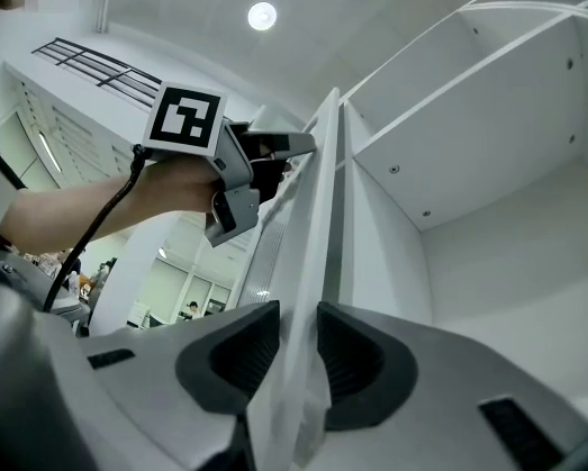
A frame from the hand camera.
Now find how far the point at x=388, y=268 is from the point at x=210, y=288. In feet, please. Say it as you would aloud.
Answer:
twenty-four feet
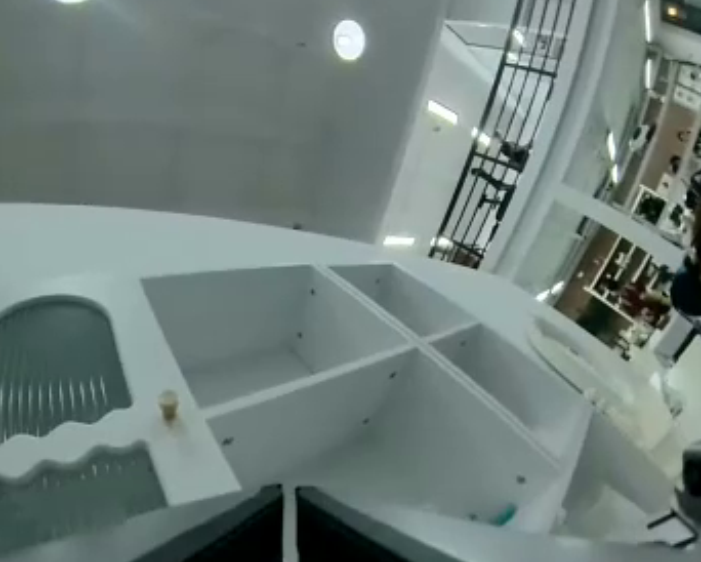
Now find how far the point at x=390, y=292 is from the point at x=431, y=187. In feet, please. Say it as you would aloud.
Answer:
twenty feet
